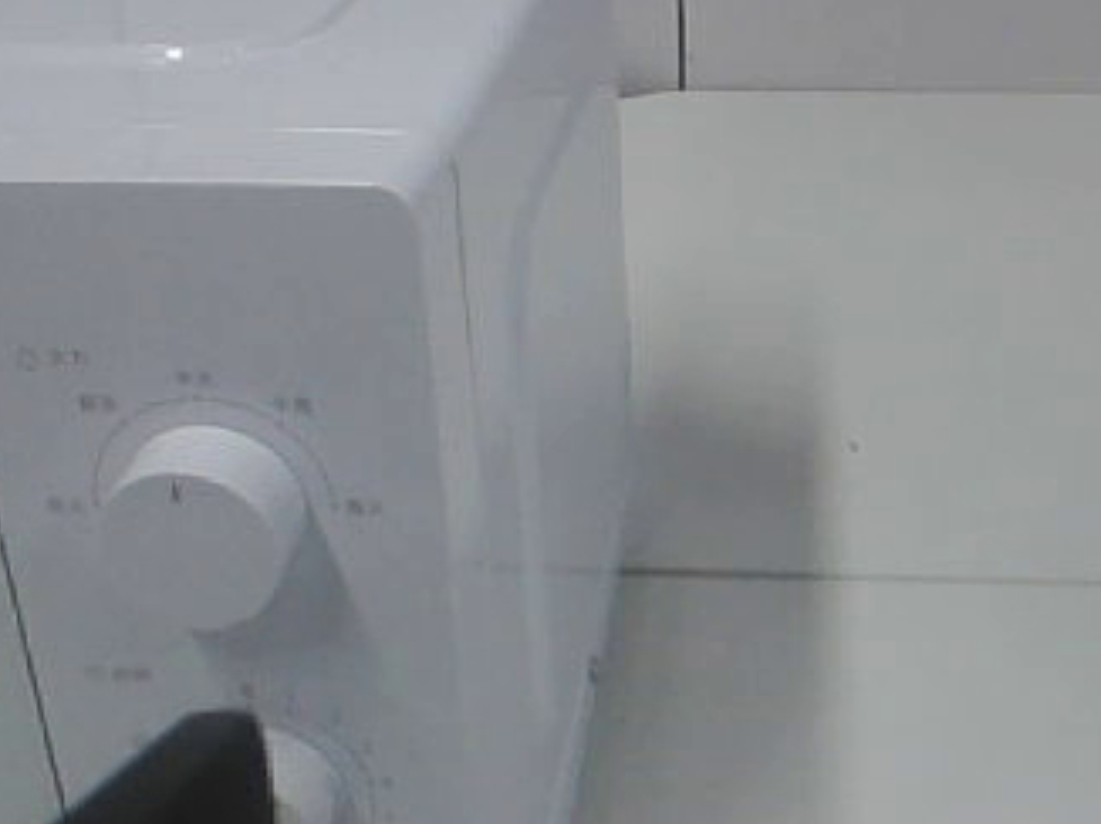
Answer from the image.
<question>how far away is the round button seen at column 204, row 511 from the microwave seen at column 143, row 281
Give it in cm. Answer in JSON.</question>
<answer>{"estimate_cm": 4.4}</answer>
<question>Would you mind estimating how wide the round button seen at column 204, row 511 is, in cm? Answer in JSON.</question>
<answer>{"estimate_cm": 3.4}</answer>
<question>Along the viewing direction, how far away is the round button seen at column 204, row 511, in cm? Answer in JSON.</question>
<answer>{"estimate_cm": 31.6}</answer>
